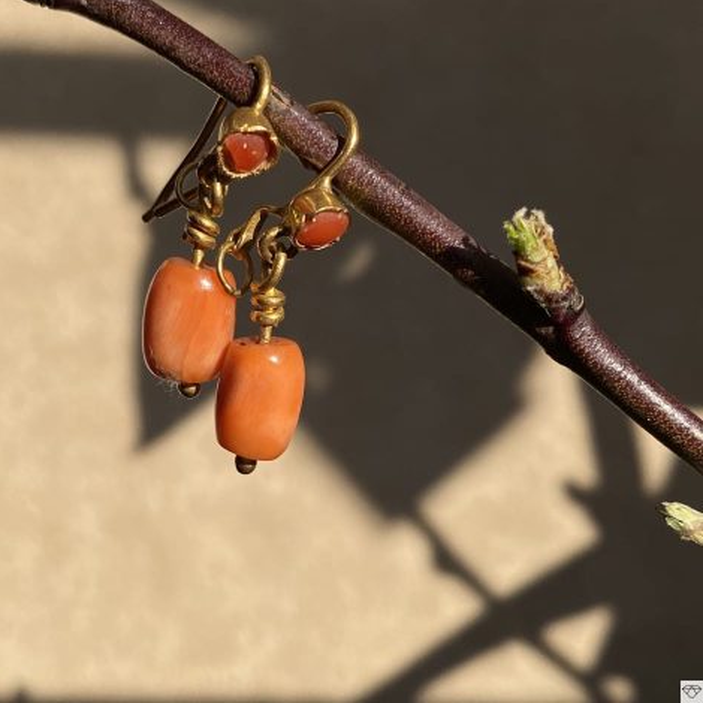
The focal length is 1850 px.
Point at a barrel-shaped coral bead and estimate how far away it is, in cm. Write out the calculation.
Pixel: (259, 397)
Endpoints: (249, 458), (271, 338)
Span in pixels = √((271 - 249)² + (458 - 338)²) = 122 px
Actual span ≈ 1.0 cm
Depth = focal length · actual span / span in pixels = 1850 · 1.0 / 122 = 15.2 cm
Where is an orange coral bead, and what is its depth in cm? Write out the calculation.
Pixel: (186, 322)
Endpoints: (186, 383), (187, 261)
Span in pixels = √((187 - 186)² + (383 - 261)²) = 122 px
Actual span ≈ 1.1 cm
Depth = focal length · actual span / span in pixels = 1850 · 1.1 / 122 = 16.7 cm
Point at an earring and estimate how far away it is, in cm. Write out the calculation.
Pixel: (266, 353)
Endpoints: (240, 470), (326, 102)
Span in pixels = √((326 - 240)² + (470 - 102)²) = 378 px
Actual span ≈ 3.2 cm
Depth = focal length · actual span / span in pixels = 1850 · 3.2 / 378 = 15.7 cm
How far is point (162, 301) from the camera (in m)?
0.161
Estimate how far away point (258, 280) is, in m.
0.159
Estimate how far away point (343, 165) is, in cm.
14.4
